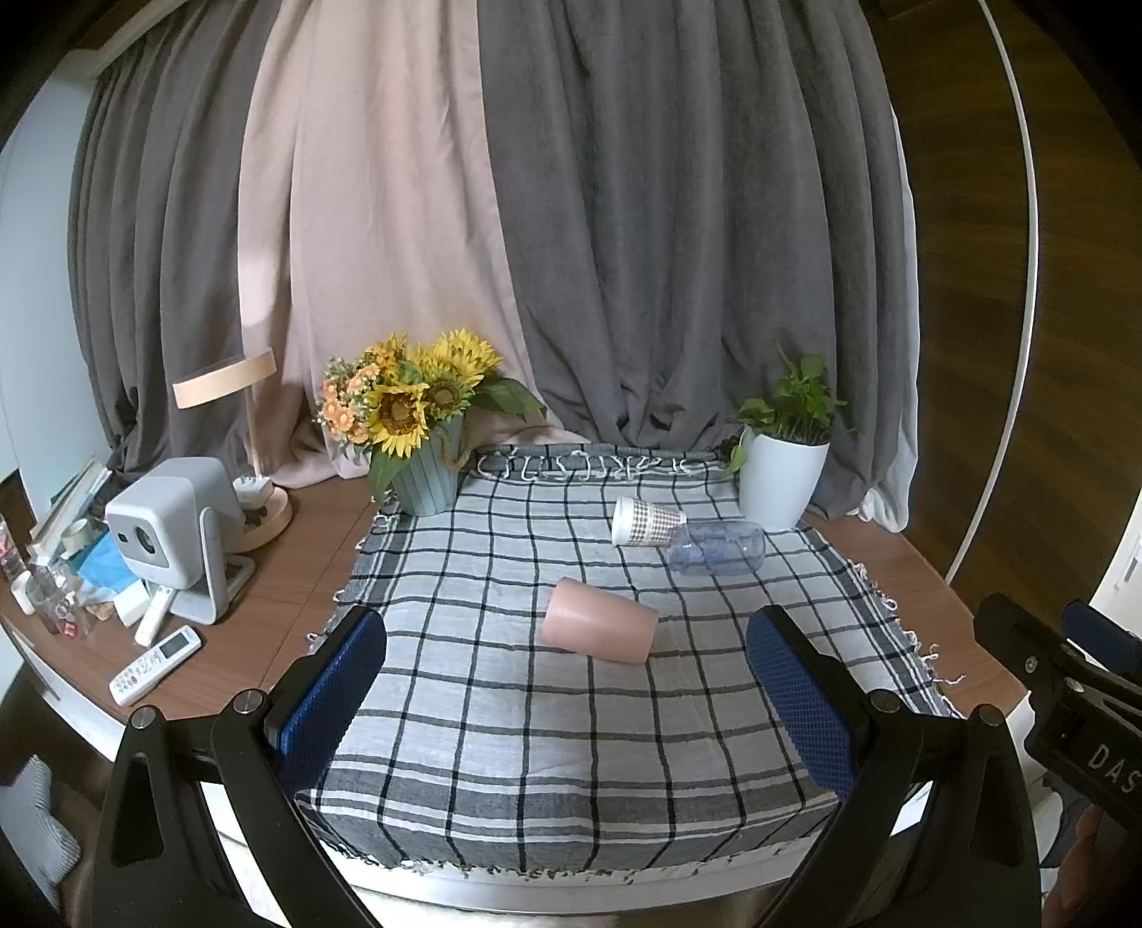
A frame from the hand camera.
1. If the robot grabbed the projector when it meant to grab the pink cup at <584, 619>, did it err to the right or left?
left
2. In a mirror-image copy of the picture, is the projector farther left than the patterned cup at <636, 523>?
no
